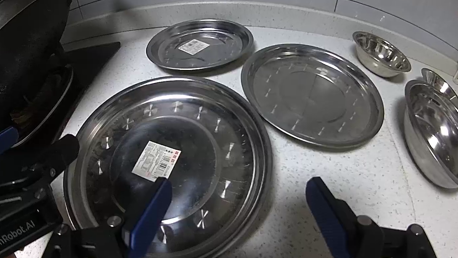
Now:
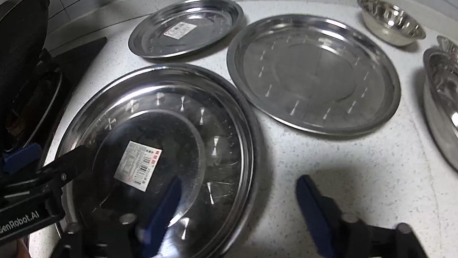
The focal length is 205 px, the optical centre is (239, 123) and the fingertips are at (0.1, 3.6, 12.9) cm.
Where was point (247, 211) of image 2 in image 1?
[259, 204]
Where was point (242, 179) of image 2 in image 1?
[254, 179]
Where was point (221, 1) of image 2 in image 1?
[233, 25]
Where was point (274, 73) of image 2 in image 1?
[278, 94]
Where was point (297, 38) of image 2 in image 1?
[298, 66]
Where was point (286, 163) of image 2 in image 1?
[288, 168]
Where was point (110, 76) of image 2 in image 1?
[126, 80]
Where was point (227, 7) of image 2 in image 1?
[238, 32]
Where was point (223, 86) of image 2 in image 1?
[238, 101]
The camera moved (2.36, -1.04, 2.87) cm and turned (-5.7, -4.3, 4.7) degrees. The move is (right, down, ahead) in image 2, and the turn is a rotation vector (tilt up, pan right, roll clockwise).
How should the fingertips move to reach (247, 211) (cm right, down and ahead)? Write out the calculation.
In image 1: (259, 204)
Lens distortion: small
With the camera's turn undone = (259, 204) rotated by (5.7, 4.3, -4.7) degrees = (279, 180)
Disparity in x = 279 - 247 = 32 px
Pixels from centre = 279 - 239 = 40 px
Depth = (focal length * move right - pixels from centre * move ahead) / disparity = (205 * 2.36 - 40 * 2.87) / 32 = (483.8 - 114.8) / 32 = 369 / 32 = 11.5 cm
Right of the camera ≈ 0.4 cm
Down from the camera ≈ 5.3 cm
From the fingertips = (right, down, depth) - fingertips = (0.4, 5.3, 11.5) - (0.1, 3.6, 12.9) = (0.3, 1.7, -1.4) cm
Between the fingers? maybe
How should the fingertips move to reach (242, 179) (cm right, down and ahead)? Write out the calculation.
In image 1: (254, 179)
Lens distortion: small
With the camera's turn undone = (254, 179) rotated by (5.7, 4.3, -4.7) degrees = (273, 156)
Disparity in x = 273 - 242 = 31 px
Pixels from centre = 273 - 239 = 34 px
Depth = (focal length * move right - pixels from centre * move ahead) / disparity = (205 * 2.36 - 34 * 2.87) / 31 = (483.8 - 97.58) / 31 = 386.22 / 31 = 12.5 cm
Right of the camera = (x - centre x) * depth / focal length = (242 - 239) * 12.5 / 205 = 0.2 cm
Down from the camera = (y - centre y) * depth / focal length = (179 - 123) * 12.5 / 205 = 3.4 cm
From the fingertips = (right, down, depth) - fingertips = (0.2, 3.4, 12.5) - (0.1, 3.6, 12.9) = (0.1, -0.2, -0.4) cm
Between the fingers? yes
